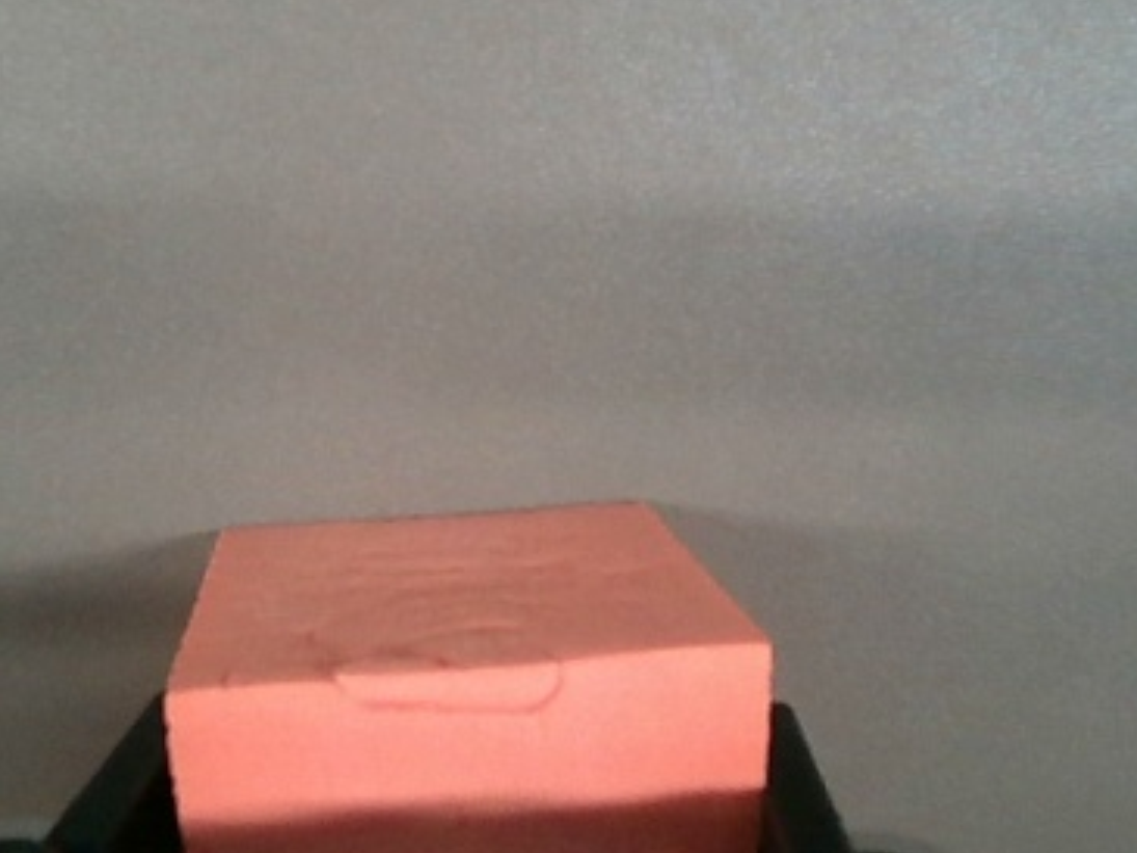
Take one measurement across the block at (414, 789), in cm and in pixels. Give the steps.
Actual size ≈ 6.0 cm
Edge pixels: (179, 789), (761, 789)
Size in pixels = 761 - 179 = 582 px
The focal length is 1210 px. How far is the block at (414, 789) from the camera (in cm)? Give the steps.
Distance from the camera = focal length · actual size / size in pixels = 1210 · 6.0 / 582 = 12.5 cm
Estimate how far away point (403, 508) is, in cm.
17.1
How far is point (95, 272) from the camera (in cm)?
16.1
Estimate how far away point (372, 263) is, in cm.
16.6
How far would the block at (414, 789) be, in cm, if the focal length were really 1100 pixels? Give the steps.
Distance from the camera = focal length · actual size / size in pixels = 1100 · 6.0 / 582 = 11.3 cm
